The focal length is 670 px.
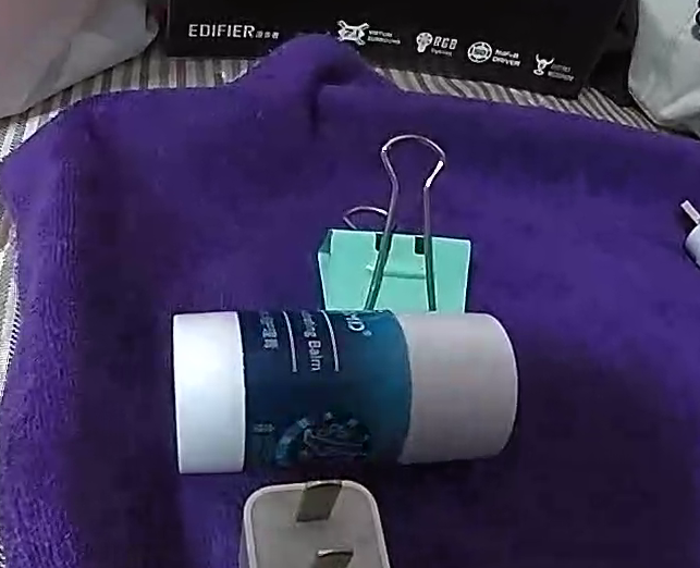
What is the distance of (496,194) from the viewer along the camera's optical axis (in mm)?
246

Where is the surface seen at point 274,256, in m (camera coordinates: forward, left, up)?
(0.203, 0.022, 0.009)

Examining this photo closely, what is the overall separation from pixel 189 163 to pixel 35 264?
0.06 m

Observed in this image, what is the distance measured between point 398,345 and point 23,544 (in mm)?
86

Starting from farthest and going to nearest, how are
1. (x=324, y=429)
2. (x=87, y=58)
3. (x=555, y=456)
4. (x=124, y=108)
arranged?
(x=87, y=58), (x=124, y=108), (x=555, y=456), (x=324, y=429)

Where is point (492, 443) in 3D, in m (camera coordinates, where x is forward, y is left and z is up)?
(0.149, -0.033, -0.036)

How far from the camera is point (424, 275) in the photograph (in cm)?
19.2

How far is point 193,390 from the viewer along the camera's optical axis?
129 millimetres

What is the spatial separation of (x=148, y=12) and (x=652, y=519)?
0.917 ft

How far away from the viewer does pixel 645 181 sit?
0.858 feet

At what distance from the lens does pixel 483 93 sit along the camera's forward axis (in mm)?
323

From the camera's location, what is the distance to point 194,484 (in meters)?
0.15

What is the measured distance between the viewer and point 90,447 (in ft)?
0.40

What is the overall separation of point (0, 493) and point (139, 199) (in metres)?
0.11

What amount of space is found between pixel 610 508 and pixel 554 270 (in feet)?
0.29

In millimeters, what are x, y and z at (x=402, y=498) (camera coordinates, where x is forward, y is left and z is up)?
(155, -13, -51)

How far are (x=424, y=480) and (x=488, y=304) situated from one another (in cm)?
6.9

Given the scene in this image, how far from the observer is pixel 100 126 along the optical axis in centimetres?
19.0

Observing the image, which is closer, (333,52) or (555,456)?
(555,456)

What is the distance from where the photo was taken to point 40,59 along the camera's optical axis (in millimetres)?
230

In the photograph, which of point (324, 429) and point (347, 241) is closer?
point (324, 429)

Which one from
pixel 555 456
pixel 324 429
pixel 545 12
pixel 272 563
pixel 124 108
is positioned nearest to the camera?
pixel 272 563
